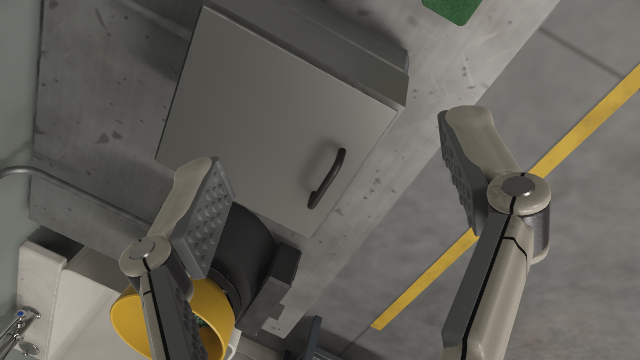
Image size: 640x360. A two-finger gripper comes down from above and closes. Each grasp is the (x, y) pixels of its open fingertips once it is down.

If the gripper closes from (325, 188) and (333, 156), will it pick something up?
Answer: No

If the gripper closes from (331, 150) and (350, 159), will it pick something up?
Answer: Yes

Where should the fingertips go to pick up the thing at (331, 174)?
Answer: [[316, 169], [339, 181]]

